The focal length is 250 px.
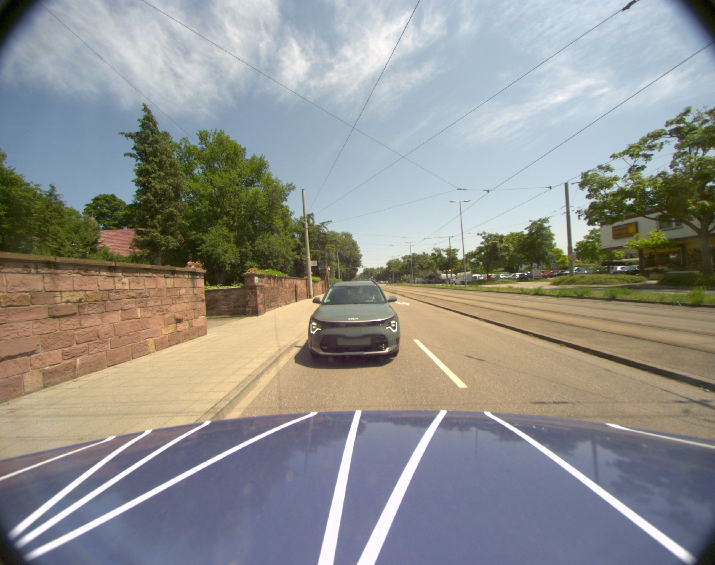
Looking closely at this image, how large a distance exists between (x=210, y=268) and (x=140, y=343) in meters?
41.5

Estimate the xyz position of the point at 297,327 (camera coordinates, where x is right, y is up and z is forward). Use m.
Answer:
(-2.31, -1.58, 9.45)

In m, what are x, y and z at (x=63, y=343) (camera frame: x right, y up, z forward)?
(-4.65, -0.91, 3.95)

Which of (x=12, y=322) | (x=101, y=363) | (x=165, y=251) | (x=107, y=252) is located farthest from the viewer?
(x=107, y=252)

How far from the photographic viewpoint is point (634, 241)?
25948mm

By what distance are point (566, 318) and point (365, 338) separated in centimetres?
841

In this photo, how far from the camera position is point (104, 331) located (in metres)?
4.58

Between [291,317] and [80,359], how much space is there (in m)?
8.21

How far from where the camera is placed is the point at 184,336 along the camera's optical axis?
6622mm

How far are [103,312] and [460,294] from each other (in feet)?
74.4

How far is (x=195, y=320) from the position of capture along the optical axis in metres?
7.10

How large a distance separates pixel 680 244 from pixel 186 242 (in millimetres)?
53454

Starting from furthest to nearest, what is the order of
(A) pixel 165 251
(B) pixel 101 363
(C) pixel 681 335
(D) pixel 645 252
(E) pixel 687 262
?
(D) pixel 645 252
(E) pixel 687 262
(A) pixel 165 251
(C) pixel 681 335
(B) pixel 101 363

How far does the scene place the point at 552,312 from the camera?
10.1 m

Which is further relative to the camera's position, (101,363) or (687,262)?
(687,262)

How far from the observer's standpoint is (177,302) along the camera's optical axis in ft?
21.2

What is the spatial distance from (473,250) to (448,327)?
4353 centimetres

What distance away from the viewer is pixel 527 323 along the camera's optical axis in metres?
8.29

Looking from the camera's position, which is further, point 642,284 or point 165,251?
point 642,284

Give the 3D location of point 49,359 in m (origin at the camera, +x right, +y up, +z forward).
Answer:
(-4.62, -1.10, 3.74)

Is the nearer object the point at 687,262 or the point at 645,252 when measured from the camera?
the point at 687,262

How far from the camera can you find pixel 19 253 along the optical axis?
958 inches

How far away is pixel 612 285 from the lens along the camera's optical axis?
2075cm
